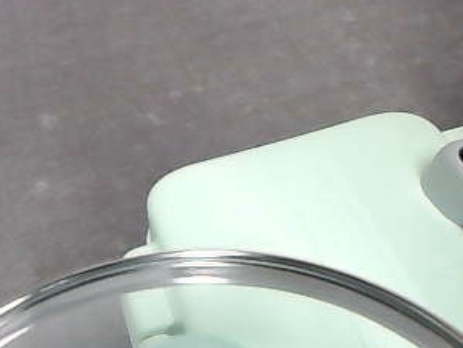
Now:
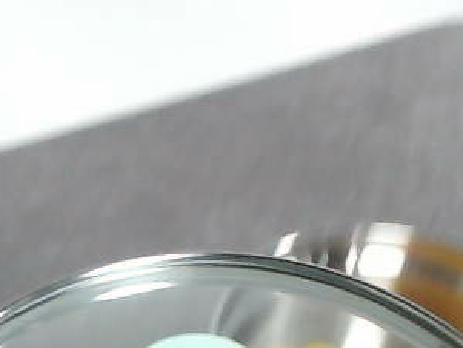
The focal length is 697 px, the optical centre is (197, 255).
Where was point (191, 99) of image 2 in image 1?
out of view
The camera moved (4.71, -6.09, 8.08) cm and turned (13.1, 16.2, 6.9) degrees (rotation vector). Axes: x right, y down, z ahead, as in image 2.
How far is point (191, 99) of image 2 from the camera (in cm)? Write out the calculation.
Same point in image 1: out of view, so can't triangulate
Depth by eye ~ 77.0 cm
